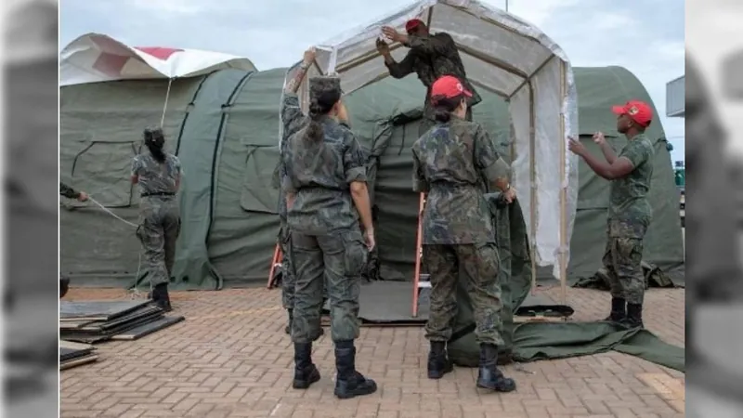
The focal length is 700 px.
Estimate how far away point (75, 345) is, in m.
5.520
